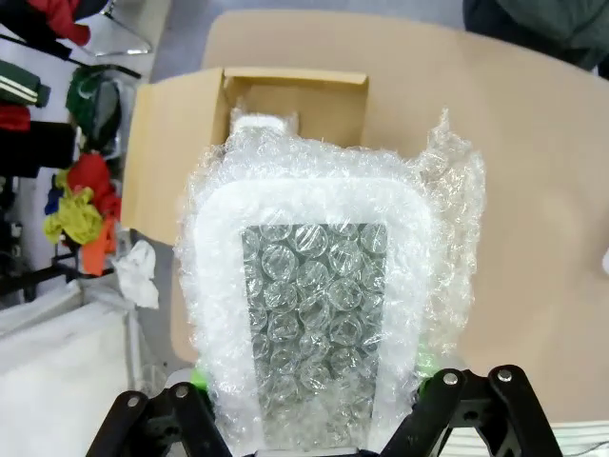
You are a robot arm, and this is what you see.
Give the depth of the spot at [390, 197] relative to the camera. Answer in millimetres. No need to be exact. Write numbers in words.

eighty-six millimetres

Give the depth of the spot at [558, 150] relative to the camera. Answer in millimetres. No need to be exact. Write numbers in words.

four hundred two millimetres

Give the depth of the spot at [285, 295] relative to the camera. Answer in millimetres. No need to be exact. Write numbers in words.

ninety-one millimetres

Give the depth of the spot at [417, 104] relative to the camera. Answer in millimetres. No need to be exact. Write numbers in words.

four hundred thirty-nine millimetres

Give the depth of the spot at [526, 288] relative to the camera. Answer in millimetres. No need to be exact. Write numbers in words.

four hundred thirty-five millimetres

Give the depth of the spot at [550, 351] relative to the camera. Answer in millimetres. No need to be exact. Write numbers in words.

four hundred thirty-five millimetres

